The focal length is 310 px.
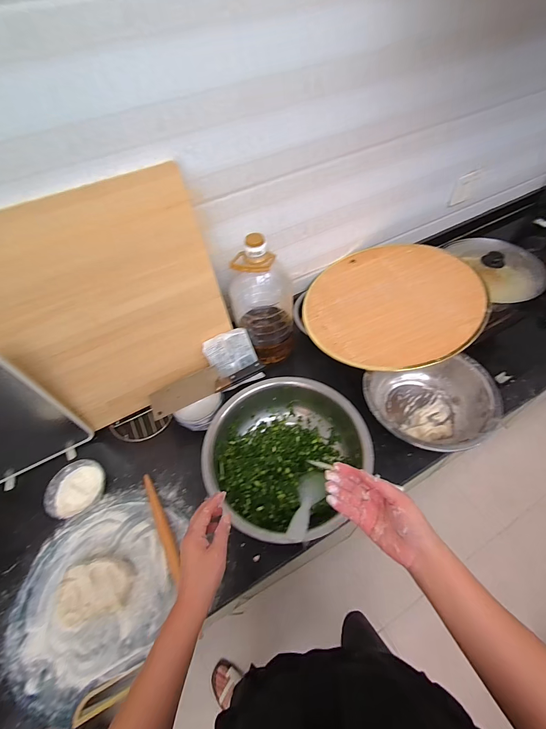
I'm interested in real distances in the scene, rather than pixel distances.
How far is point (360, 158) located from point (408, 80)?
0.171m

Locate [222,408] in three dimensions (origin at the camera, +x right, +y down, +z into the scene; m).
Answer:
(-0.114, 0.101, 0.714)

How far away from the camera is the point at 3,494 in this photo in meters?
0.739

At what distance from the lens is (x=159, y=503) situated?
676 millimetres

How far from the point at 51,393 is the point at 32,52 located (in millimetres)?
571

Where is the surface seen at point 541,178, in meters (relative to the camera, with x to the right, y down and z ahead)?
(1.070, -0.741, 1.248)

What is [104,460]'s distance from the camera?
791 mm

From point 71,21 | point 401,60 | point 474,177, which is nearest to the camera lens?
point 71,21

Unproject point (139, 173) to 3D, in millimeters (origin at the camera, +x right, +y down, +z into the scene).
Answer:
(-250, -357, 585)

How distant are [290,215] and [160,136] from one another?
0.347 m

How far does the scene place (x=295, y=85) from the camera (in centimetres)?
60.5

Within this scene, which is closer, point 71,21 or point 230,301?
point 71,21

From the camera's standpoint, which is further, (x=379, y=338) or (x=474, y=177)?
(x=474, y=177)

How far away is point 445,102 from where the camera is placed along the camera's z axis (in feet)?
2.615

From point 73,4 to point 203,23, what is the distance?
18.7cm

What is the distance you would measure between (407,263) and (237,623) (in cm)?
135.0

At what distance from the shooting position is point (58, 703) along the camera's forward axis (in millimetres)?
509

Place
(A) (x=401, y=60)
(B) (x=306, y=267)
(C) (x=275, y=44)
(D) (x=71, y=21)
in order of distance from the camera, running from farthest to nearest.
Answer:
(B) (x=306, y=267) → (A) (x=401, y=60) → (C) (x=275, y=44) → (D) (x=71, y=21)

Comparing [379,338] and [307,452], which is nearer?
[307,452]

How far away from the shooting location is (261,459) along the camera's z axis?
694 mm

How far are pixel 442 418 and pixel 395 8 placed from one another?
849 mm

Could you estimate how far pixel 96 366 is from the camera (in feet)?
2.418

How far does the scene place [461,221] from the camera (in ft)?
3.822
